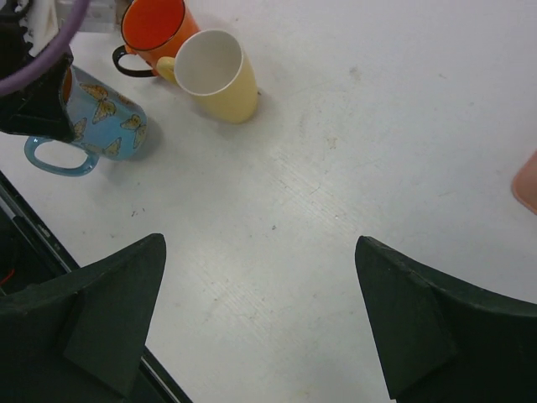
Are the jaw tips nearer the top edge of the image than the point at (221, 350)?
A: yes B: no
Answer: A
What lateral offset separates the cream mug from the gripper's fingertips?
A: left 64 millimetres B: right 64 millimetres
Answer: A
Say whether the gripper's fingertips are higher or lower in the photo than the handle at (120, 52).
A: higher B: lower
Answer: B
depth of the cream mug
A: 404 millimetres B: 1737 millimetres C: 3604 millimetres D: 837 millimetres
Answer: A
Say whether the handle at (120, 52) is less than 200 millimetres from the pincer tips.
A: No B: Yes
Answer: A
